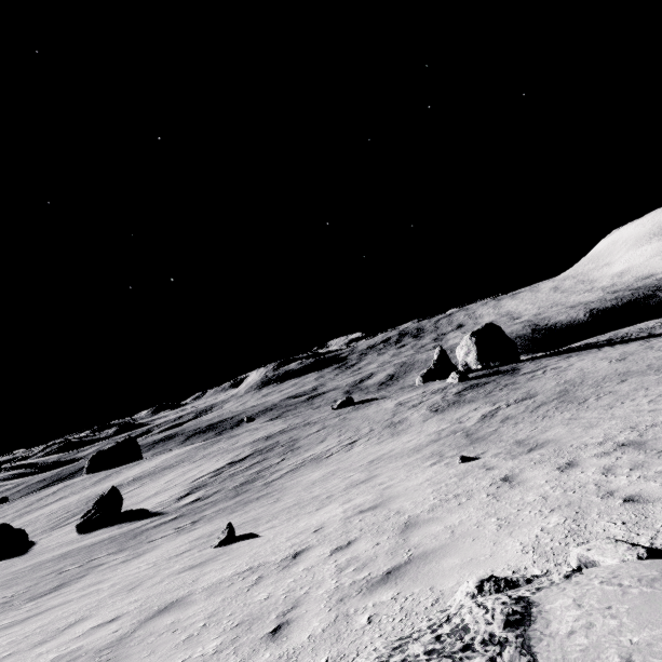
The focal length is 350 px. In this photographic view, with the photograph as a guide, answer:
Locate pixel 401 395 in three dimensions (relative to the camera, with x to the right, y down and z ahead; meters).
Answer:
(8.20, 7.74, 40.38)

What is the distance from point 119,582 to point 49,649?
12.6 feet

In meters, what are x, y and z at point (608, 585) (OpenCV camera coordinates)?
(1.58, 1.46, 1.98)

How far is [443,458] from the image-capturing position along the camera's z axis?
11525mm

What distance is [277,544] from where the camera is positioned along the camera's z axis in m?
7.64

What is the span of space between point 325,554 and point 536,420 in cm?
993

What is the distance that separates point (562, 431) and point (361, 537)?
6.56m

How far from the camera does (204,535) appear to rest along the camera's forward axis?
11.9m

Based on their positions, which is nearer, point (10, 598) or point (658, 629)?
point (658, 629)

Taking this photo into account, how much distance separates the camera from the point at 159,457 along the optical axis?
66080 millimetres

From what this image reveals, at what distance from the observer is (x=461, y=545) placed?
13.8 ft

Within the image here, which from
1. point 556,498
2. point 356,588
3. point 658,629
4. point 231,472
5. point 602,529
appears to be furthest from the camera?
point 231,472

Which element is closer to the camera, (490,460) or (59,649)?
(59,649)

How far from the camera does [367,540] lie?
227 inches

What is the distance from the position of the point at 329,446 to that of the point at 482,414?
10798 millimetres

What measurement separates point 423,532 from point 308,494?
9193mm

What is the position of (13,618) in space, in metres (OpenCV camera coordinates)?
(-7.53, 6.85, 8.30)

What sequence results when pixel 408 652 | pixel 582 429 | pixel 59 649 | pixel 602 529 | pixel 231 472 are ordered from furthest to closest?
1. pixel 231 472
2. pixel 582 429
3. pixel 59 649
4. pixel 602 529
5. pixel 408 652

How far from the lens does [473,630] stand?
206cm

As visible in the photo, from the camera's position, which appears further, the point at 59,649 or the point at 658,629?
the point at 59,649

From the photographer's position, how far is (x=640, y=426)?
7060mm

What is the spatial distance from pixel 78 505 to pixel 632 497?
5135 cm

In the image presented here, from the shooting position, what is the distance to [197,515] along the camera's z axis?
16334 mm
